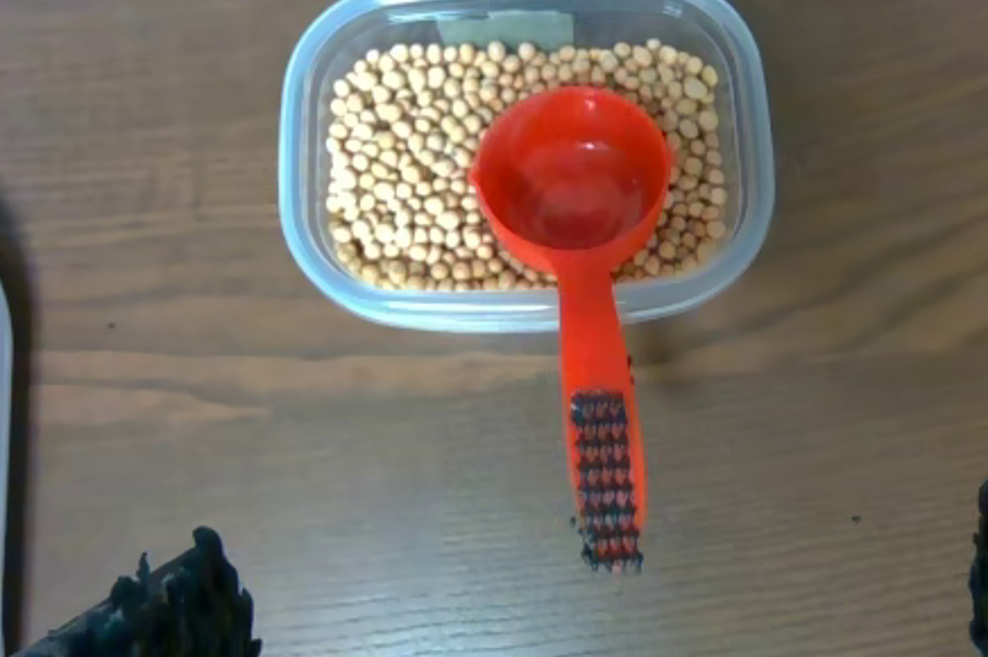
In this image, how far are the gripper's fingertips from the red scoop at (578,200)? Report lengths in inches. No need to be exact.
Answer: ~7 inches
